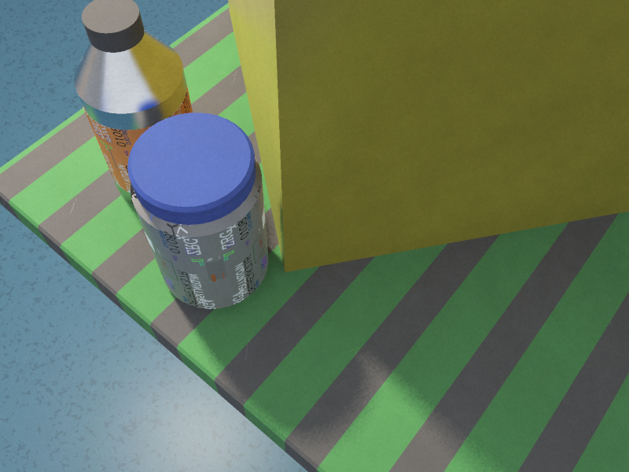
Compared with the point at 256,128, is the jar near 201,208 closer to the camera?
yes
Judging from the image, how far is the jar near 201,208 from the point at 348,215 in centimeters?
Around 10.0cm.
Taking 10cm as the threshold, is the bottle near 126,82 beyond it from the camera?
yes
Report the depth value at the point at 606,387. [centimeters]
Somewhere near 37.4cm.
